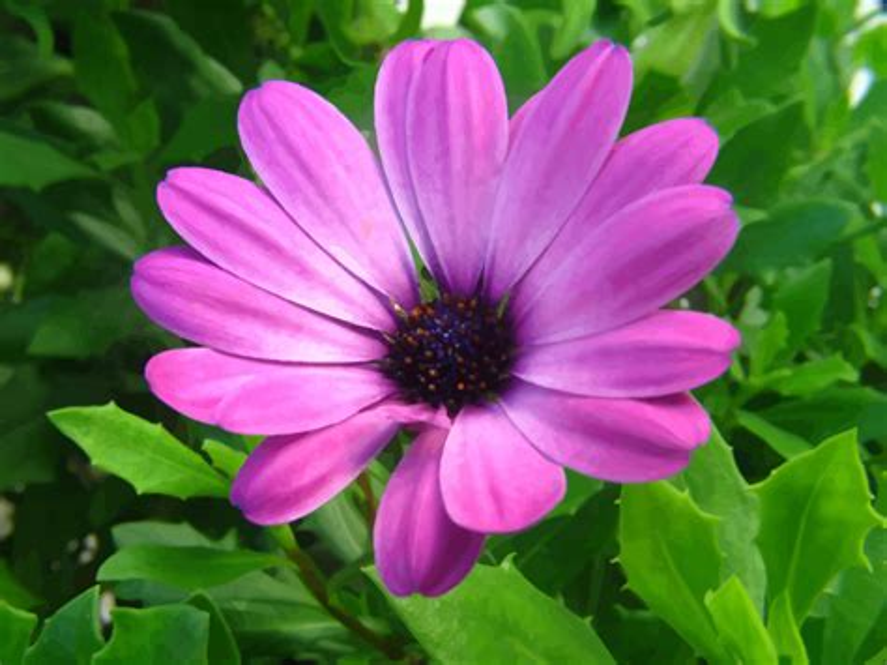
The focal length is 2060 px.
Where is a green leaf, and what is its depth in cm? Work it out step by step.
Pixel: (184, 564)
Endpoints: (100, 568), (285, 562)
Size in pixels = sqrt((285 - 100)**2 + (568 - 562)**2) = 185 px
True size ~ 2.2 cm
Distance from the camera = focal length * true size / size in pixels = 2060 * 2.2 / 185 = 24.5 cm
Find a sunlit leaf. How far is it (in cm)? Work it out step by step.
Pixel: (139, 452)
Endpoints: (55, 411), (227, 493)
Size in pixels = sqrt((227 - 55)**2 + (493 - 411)**2) = 191 px
True size ~ 2.2 cm
Distance from the camera = focal length * true size / size in pixels = 2060 * 2.2 / 191 = 23.7 cm
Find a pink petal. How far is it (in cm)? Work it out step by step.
Pixel: (556, 158)
Endpoints: (489, 291), (612, 45)
Size in pixels = sqrt((612 - 489)**2 + (291 - 45)**2) = 275 px
True size ~ 2.7 cm
Distance from the camera = focal length * true size / size in pixels = 2060 * 2.7 / 275 = 20.2 cm
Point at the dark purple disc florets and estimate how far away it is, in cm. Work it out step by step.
Pixel: (451, 353)
Endpoints: (384, 368), (511, 338)
Size in pixels = sqrt((511 - 384)**2 + (368 - 338)**2) = 130 px
True size ~ 1.4 cm
Distance from the camera = focal length * true size / size in pixels = 2060 * 1.4 / 130 = 22.2 cm
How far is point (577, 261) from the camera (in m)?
0.195
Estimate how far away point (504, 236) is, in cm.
20.8
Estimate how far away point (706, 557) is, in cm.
21.4
